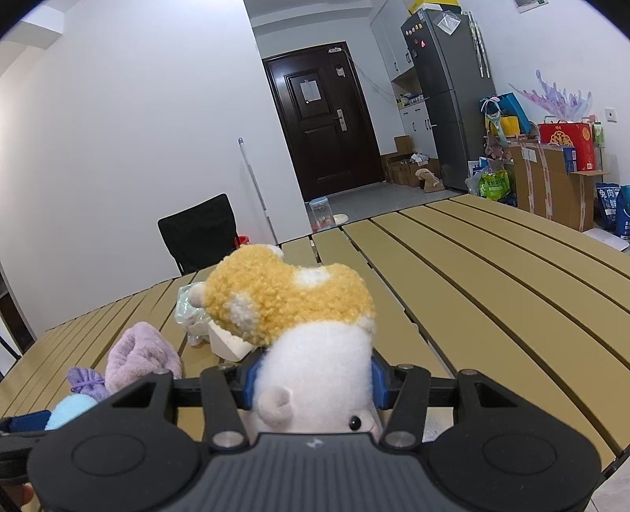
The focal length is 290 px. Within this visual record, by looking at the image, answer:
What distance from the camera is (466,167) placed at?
215.3cm

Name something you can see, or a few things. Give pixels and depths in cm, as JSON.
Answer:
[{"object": "fridge", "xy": [453, 102], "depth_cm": 192.2}, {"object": "yellow-and-white plush toy", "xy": [299, 311], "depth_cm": 13.1}]

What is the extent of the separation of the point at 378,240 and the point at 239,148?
1.410 metres

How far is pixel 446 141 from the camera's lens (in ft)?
7.650

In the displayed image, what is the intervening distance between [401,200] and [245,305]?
9.665 feet

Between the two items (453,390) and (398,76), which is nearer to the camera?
(453,390)

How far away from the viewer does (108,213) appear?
1551 mm

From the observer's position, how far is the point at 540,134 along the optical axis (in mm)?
1275

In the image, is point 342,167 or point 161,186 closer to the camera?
point 161,186

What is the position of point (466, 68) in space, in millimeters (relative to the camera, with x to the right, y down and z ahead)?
(1301, -1878, 1773)

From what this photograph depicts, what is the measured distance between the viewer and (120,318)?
46.9cm

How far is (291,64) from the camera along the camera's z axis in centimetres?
315.2

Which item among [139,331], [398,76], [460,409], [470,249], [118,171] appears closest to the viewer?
[460,409]

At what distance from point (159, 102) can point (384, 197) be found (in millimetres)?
2456

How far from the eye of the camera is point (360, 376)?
10.7 cm

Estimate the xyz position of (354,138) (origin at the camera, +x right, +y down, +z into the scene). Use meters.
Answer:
(0.516, -1.987, 3.633)

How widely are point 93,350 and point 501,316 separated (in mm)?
556

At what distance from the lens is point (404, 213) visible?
1.736 feet
